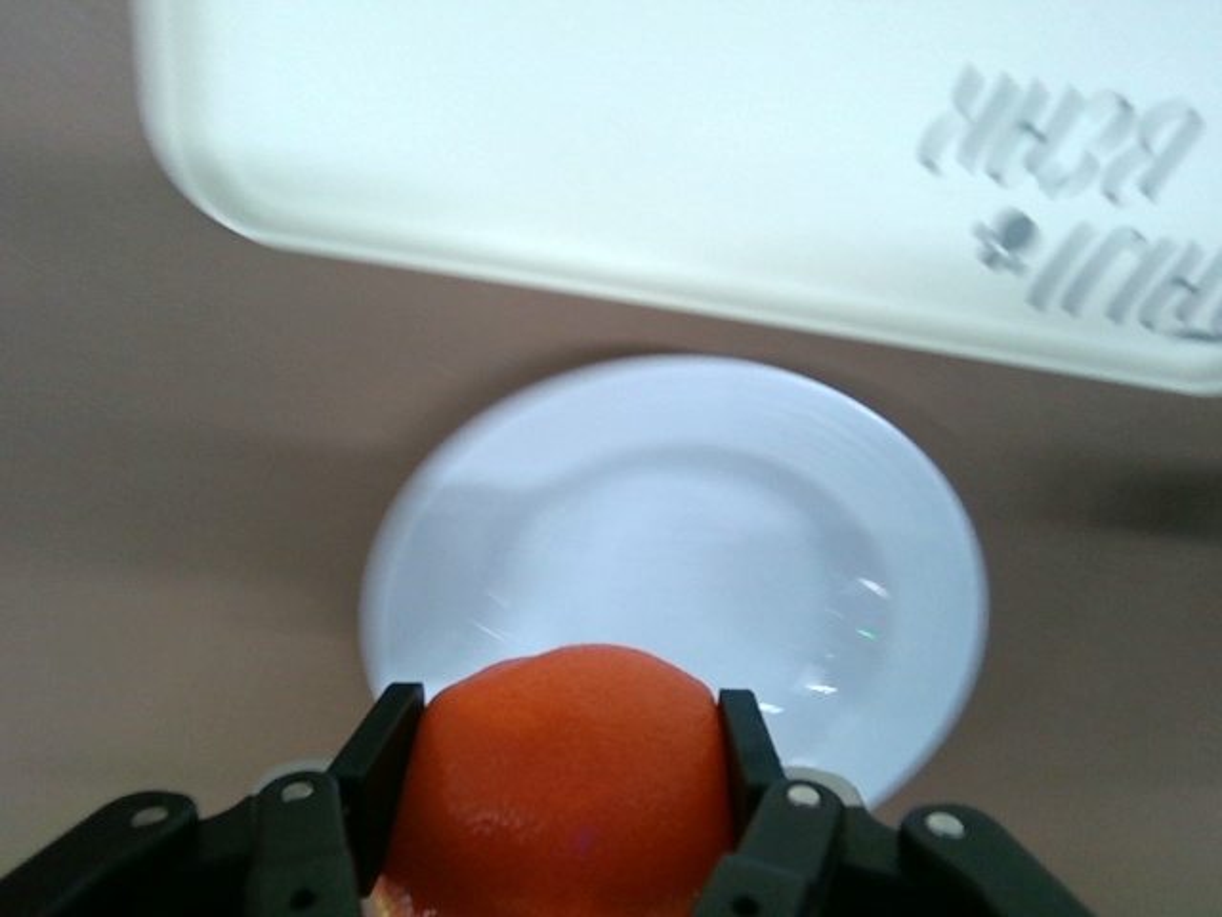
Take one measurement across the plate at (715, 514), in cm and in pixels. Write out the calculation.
Physical span ≈ 22.4 cm
Opposite edges: (402, 489), (985, 623)
Span in pixels = √((985 - 402)² + (623 - 489)²) = 598 px
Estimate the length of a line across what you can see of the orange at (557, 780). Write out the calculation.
Physical span ≈ 5.7 cm
Opposite edges: (405, 780), (724, 780)
Span in pixels = 724 - 405 = 319 px
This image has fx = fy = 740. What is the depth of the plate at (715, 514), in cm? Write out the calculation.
Depth = focal length × physical span / span in pixels = 740 × 22.4 / 598 = 27.7 cm
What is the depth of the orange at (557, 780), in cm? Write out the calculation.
Depth = focal length × physical span / span in pixels = 740 × 5.7 / 319 = 13.2 cm
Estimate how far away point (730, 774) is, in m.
0.132
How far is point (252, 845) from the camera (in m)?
0.099
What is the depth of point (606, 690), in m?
0.137
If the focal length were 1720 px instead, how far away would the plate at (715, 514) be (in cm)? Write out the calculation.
Depth = focal length × physical span / span in pixels = 1720 × 22.4 / 598 = 64.4 cm
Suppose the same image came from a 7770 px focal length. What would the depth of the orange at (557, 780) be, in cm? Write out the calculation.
Depth = focal length × physical span / span in pixels = 7770 × 5.7 / 319 = 138.8 cm
